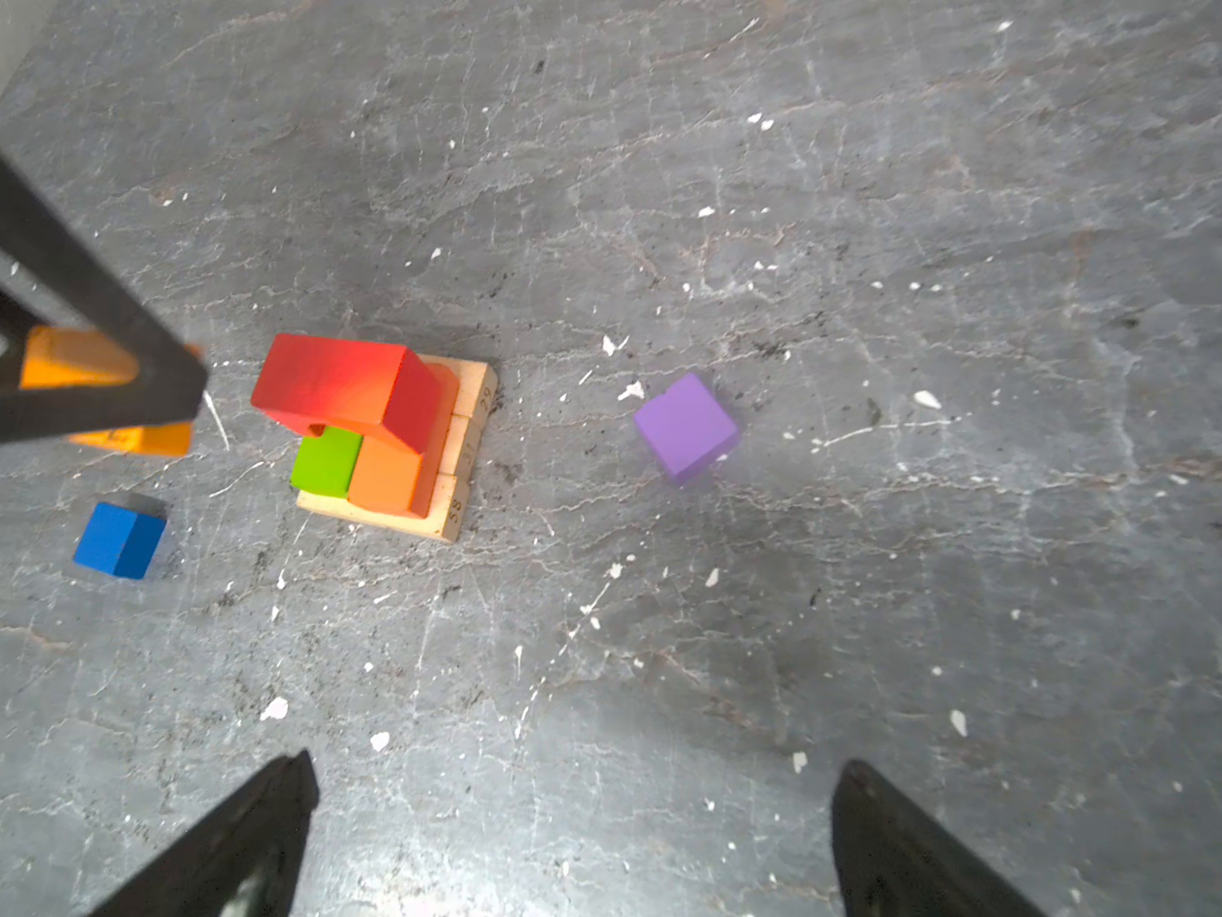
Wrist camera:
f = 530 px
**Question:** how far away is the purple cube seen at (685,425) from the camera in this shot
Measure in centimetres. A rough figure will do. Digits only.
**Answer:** 20

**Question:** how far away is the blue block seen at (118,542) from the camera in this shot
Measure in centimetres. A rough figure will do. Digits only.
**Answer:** 26

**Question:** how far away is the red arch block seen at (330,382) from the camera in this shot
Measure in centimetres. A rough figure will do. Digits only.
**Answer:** 20

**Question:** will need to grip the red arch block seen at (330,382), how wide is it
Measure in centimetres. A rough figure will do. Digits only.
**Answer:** 3

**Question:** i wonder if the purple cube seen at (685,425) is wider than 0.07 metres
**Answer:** no

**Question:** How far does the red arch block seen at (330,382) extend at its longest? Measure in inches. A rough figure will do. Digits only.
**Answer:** 3

